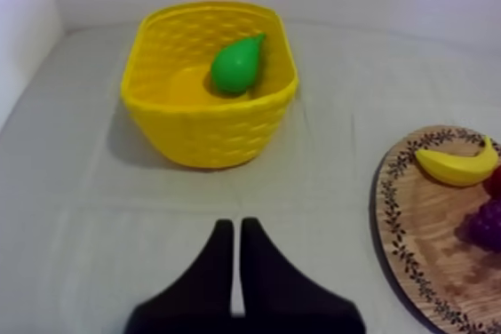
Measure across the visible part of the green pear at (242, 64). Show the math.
Actual size ≈ 6.7 cm
Opposite edges: (213, 60), (260, 67)
Size in pixels = √((260 − 213)² + (67 − 60)²) = 48 px
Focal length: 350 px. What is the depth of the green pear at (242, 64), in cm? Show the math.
Distance = focal length × actual size / size in pixels = 350 × 6.7 / 48 = 48.9 cm
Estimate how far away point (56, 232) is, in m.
0.375
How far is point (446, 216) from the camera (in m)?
0.371
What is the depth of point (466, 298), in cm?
30.3
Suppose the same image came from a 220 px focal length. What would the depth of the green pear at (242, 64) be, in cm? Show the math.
Distance = focal length × actual size / size in pixels = 220 × 6.7 / 48 = 30.7 cm
